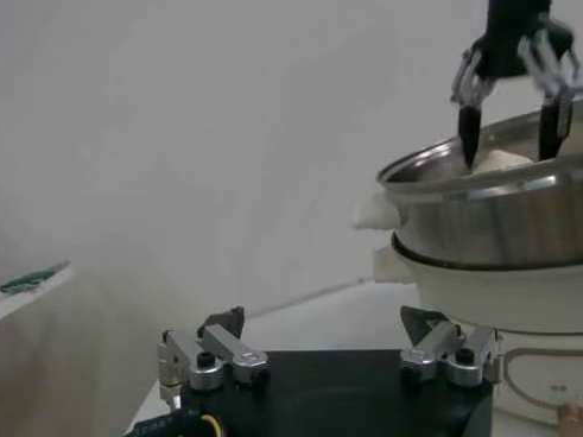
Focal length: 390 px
Operator: From point (292, 283), how far is point (441, 94)? In inches, please.
Robot: around 16 in
Operator: Estimate the distance between the camera and point (211, 92). In inches, please.
Robot: around 26 in
Operator: Is the steamer at (537, 227) more remote from the camera than point (152, 394)? Answer yes or no.
Robot: no
Operator: How far is point (49, 89) to point (577, 373)? In inches, please.
Robot: around 32 in
Operator: How far away from the viewer does point (49, 89) sit? In inches, please.
Robot: around 27 in
